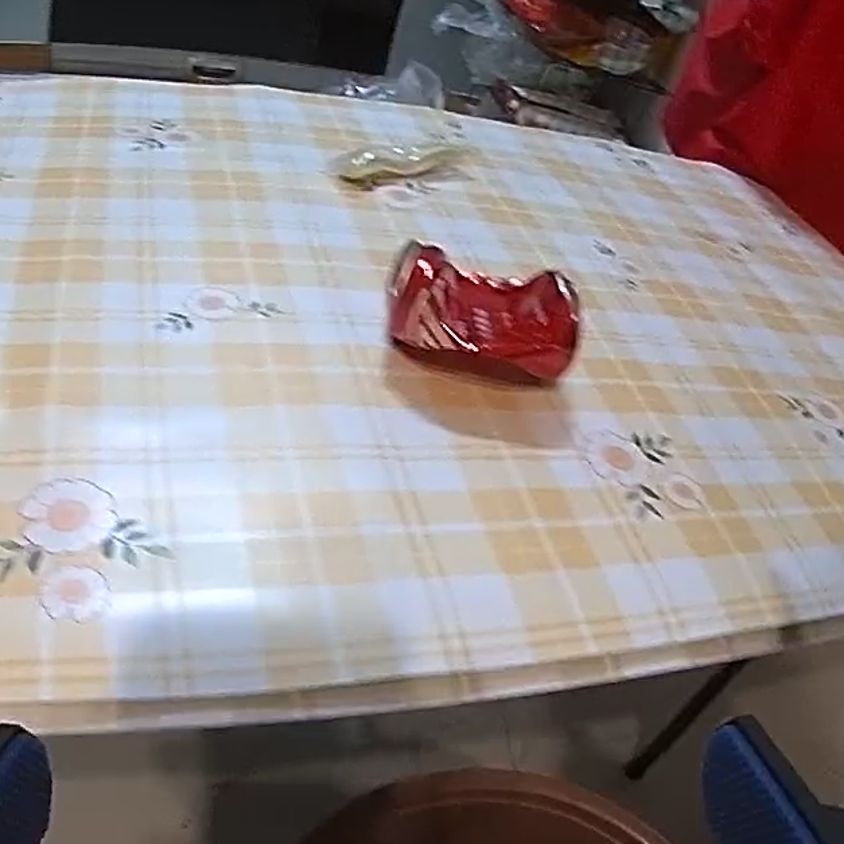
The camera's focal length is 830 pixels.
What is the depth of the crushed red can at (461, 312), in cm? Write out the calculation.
Actual span: about 9.8 cm
Endpoints: (388, 297), (577, 337)
Apparent span = sqrt((577 - 388)^2 + (337 - 297)^2) = 193 px
Depth = focal length * actual span / apparent span = 830 * 9.8 / 193 = 42.1 cm
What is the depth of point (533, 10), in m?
1.44
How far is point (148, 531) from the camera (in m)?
0.32
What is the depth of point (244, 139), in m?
0.59
